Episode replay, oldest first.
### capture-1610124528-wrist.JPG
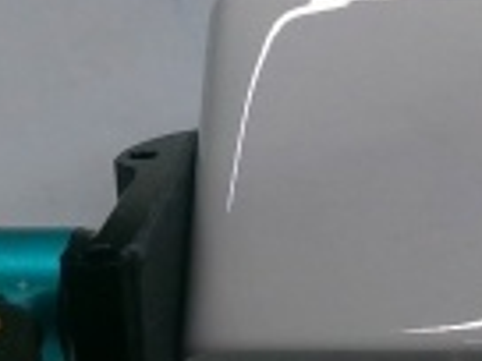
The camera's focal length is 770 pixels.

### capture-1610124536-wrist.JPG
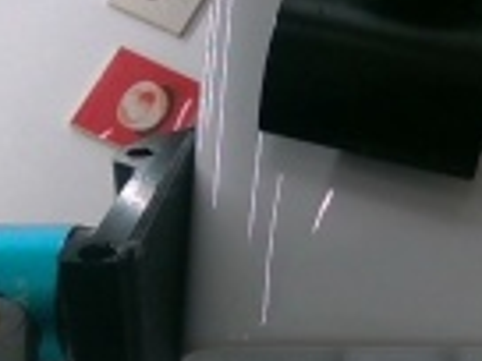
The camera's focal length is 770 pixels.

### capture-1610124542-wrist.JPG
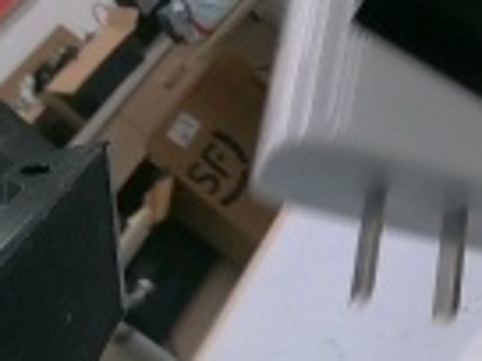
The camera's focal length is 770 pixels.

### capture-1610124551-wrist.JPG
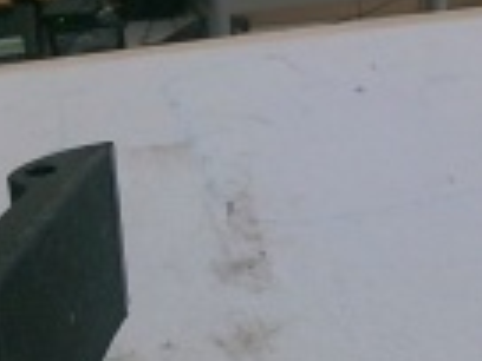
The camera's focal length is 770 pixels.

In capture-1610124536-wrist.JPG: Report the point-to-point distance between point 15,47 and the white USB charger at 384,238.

367.7cm

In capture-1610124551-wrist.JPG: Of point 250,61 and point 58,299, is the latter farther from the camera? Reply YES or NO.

NO

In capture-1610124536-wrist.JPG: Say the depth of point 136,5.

369.3cm

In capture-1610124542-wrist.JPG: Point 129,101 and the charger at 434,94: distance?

295.8cm

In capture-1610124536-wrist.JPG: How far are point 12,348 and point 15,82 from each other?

360.6cm

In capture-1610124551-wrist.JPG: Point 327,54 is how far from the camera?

43.4cm

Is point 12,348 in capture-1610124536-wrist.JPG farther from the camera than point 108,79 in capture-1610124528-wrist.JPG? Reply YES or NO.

NO

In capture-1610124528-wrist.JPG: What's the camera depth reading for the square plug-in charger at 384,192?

8.6cm

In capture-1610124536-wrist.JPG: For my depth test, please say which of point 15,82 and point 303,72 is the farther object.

point 15,82

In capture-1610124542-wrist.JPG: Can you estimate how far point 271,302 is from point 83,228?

43.9cm

